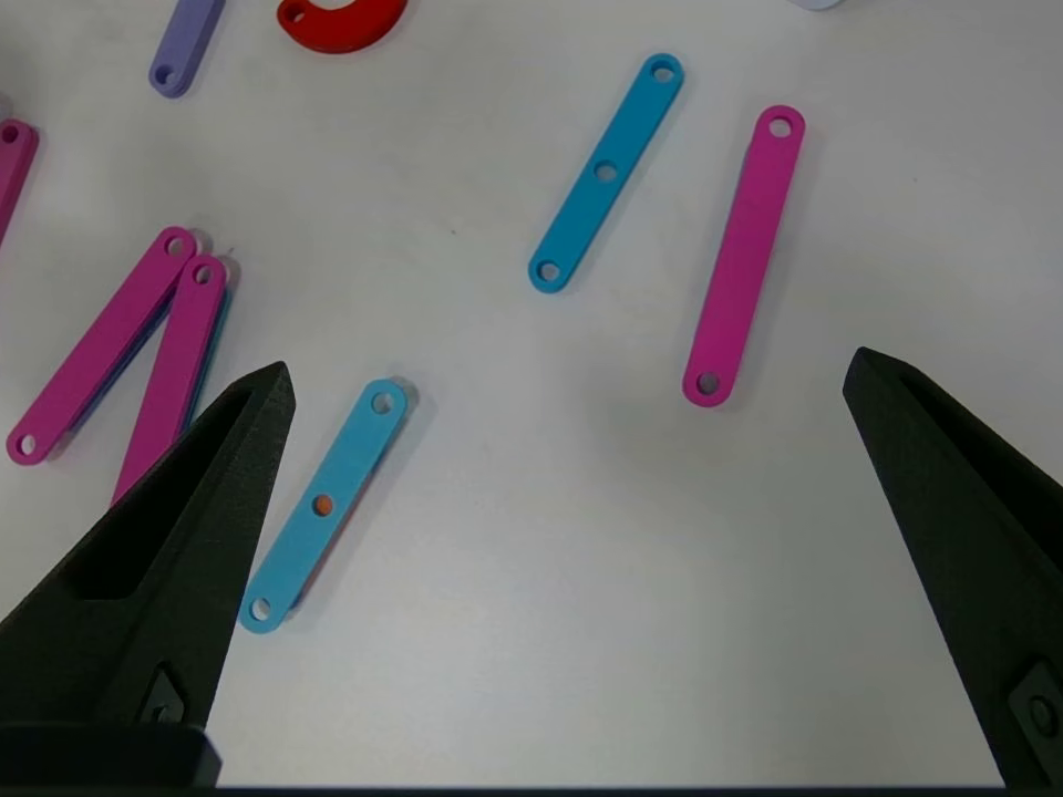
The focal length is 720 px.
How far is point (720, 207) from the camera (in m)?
0.313
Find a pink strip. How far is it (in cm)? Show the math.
Position in the image: (738, 278)
Edges: (702, 405), (785, 106)
Apparent size = √((785 - 702)² + (405 - 106)²) = 310 px
Real size ≈ 13.3 cm
Depth = focal length · real size / apparent size = 720 · 13.3 / 310 = 30.9 cm
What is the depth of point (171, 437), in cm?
31.8
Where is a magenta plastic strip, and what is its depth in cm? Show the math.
Position in the image: (117, 330)
Edges: (19, 463), (190, 234)
Apparent size = √((190 - 19)² + (463 - 234)²) = 286 px
Real size ≈ 12.9 cm
Depth = focal length · real size / apparent size = 720 · 12.9 / 286 = 32.5 cm
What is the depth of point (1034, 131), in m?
0.302
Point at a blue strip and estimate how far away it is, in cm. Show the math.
Position in the image: (654, 90)
Edges: (539, 289), (673, 57)
Apparent size = √((673 - 539)² + (289 - 57)²) = 268 px
Real size ≈ 12.0 cm
Depth = focal length · real size / apparent size = 720 · 12.0 / 268 = 32.2 cm
